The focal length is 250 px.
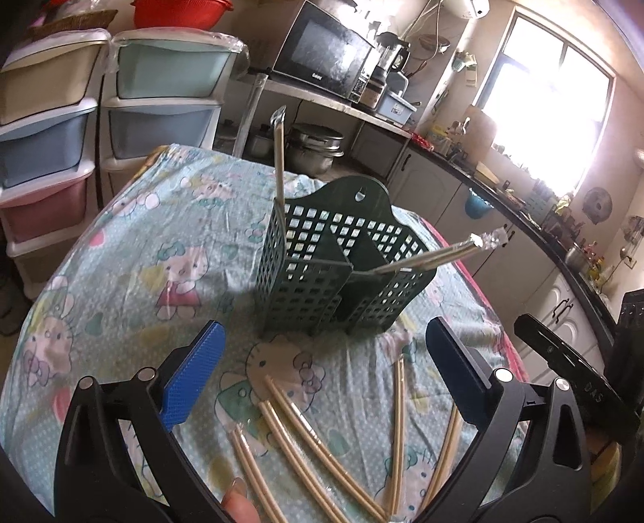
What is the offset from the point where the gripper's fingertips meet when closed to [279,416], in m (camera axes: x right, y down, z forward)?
(-0.036, 0.104, 0.052)

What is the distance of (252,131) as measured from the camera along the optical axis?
3.000 feet

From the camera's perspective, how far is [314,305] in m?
0.238

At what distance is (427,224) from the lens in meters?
0.727

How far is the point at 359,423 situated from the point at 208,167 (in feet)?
1.734

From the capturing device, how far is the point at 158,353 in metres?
0.176

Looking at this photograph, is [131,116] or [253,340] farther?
[131,116]

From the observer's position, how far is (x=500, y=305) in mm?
1300

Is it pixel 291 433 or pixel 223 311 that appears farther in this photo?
pixel 223 311

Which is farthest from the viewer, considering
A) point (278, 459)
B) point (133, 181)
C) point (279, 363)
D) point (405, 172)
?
point (405, 172)

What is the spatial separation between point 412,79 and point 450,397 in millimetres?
1969

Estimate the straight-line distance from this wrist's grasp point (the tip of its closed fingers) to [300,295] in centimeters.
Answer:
9.1

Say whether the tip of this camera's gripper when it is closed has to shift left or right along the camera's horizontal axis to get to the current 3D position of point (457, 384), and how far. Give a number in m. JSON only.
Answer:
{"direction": "right", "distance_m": 0.051}

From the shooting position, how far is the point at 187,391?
0.071m

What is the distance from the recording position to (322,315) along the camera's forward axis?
0.821ft

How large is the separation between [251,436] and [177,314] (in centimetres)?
13.7

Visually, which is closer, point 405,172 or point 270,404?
point 270,404

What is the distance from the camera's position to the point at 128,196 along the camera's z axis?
0.981ft

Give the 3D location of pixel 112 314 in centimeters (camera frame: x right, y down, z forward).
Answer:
(-20.8, 5.8, 17.7)

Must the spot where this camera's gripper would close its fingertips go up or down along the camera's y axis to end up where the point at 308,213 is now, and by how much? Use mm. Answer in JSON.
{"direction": "up", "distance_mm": 80}

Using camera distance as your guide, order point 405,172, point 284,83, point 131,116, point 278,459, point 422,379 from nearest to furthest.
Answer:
point 278,459 < point 422,379 < point 131,116 < point 284,83 < point 405,172

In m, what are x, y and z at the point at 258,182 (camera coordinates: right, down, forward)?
(-0.134, -0.159, 0.502)

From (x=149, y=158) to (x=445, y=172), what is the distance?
1483mm

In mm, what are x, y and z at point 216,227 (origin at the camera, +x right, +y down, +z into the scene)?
(-154, -43, 340)

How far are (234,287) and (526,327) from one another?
291 mm

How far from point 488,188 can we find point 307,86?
4.064 ft

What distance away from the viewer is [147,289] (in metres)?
0.218
